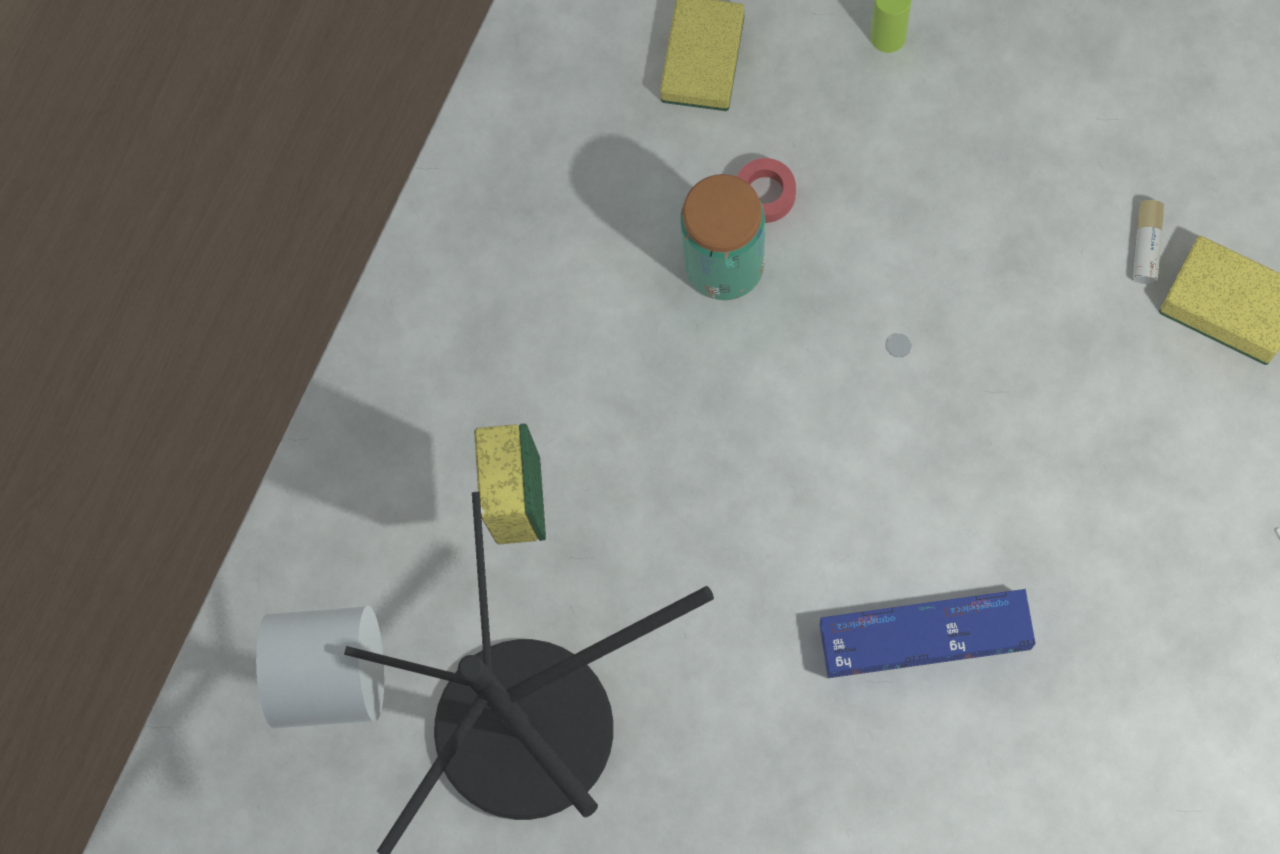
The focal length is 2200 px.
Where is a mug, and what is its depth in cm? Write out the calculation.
Position in the image: (319, 667)
Edge pixels: (257, 671), (378, 663)
Size in the image = √((378 - 257)² + (671 - 663)²) = 121 px
Real size ≈ 8.9 cm
Distance = focal length × real size / size in the image = 2200 × 8.9 / 121 = 161.8 cm
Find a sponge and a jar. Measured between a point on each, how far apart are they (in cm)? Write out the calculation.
Sponge: at (702, 54), depth ≈ 195.0 cm
Jar: at (723, 237), depth ≈ 178.8 cm
Offset in the image plane ≈ 17.6 cm
Depth offset = 195.0 - 178.8 = 16.2 cm
Straight-line distance = √(offset in the image plane² + depth offset²) = √(17.6² + 16.2²) = 23.9 cm
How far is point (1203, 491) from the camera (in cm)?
185.3
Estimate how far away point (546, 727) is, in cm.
181.9
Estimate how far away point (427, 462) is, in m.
1.90
